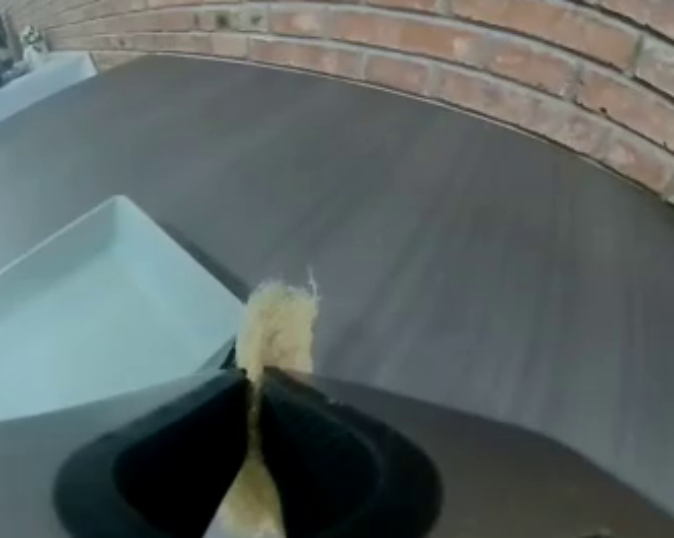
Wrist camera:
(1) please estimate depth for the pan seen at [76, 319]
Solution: 16.8 centimeters.
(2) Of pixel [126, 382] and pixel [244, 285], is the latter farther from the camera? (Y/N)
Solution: Y.
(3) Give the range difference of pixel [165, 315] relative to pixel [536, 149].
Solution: -17.4 centimeters.
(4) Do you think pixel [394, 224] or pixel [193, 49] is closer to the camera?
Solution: Pixel [394, 224].
